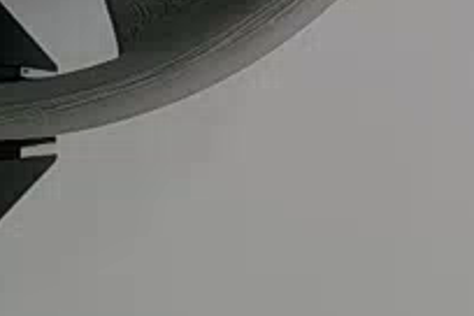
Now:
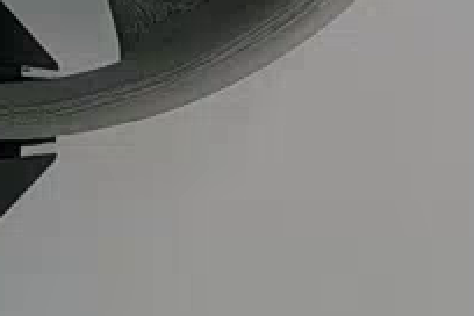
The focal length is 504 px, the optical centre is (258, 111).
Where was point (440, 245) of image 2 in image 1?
[386, 271]
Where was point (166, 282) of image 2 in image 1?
[142, 303]
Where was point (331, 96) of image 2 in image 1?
[292, 139]
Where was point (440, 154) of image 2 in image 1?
[386, 191]
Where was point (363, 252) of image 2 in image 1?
[319, 277]
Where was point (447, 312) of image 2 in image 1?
out of view
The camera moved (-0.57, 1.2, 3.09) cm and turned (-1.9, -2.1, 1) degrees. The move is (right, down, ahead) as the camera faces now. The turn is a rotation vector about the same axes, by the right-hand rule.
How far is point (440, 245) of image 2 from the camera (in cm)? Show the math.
Match in image 1: (386, 271)
Lens distortion: small
Corrected for the turn = (386, 271) rotated by (1.9, 2.1, -1) degrees = (407, 252)
Parallax in x = 407 − 440 = -33 px
Pixels from centre = 407 − 258 = 149 px
Depth = (focal length × move right − pixels from centre × move ahead) / parallax = (504 × (-0.57) − 149 × 3.09) / (-33) = (-287.28 − 460.41) / (-33) = -747.69 / (-33) = 22.7 cm
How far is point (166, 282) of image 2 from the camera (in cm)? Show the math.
Match in image 1: (142, 303)
Lens distortion: small
Corrected for the turn = (142, 303) rotated by (1.9, 2.1, -1) degrees = (166, 285)
Parallax in y = 285 − 282 = 3 px, too small to triangulate
Depth ≈ 23.1 cm
